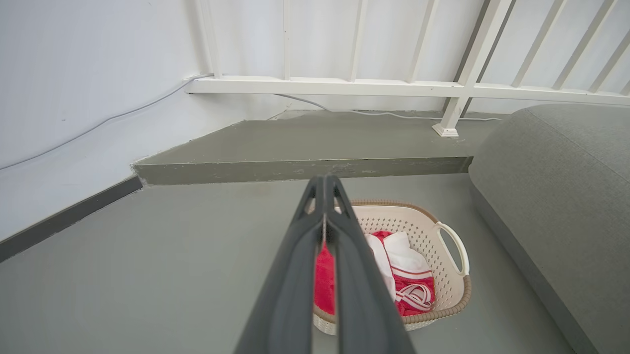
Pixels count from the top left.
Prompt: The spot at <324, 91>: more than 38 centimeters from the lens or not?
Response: yes

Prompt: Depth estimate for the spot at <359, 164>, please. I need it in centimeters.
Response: 74.3 centimeters

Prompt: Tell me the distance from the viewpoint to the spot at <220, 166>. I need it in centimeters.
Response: 68.4 centimeters

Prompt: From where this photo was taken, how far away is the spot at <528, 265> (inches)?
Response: 19.3 inches

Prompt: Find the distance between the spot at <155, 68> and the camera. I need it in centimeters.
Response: 57.0 centimeters

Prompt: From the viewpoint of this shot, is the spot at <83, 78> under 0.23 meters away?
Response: no

